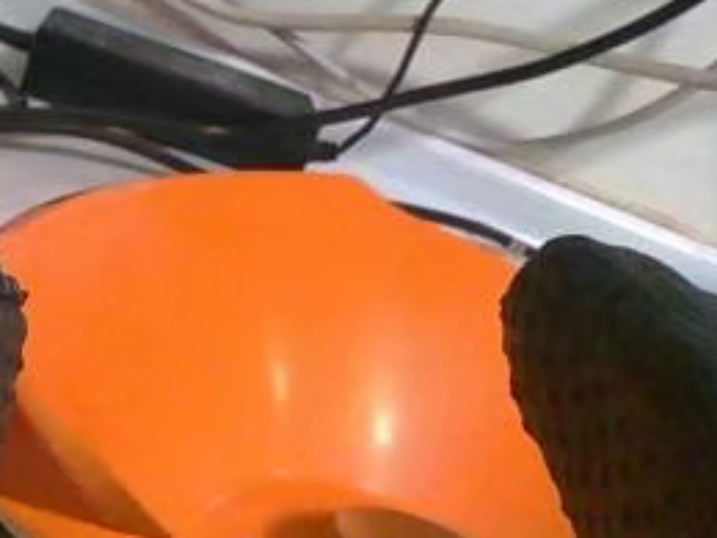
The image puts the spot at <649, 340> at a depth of three inches.
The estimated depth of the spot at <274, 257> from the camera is ten inches.
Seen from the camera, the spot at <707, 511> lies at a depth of three inches.
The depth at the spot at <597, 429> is four inches.
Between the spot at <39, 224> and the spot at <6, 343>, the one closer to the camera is the spot at <6, 343>.
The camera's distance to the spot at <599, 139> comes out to twenty-two inches.
